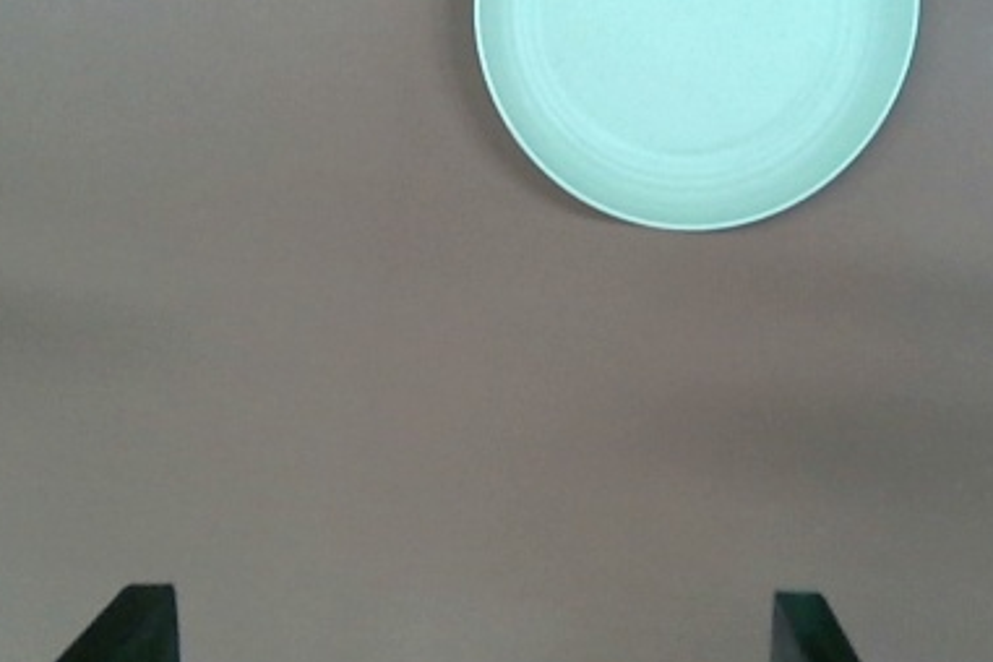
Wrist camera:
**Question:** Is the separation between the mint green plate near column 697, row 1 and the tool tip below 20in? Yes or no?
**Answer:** yes

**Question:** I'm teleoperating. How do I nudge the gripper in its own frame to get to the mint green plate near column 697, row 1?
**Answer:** right by 3.6in, up by 5.7in, forward by 15.0in

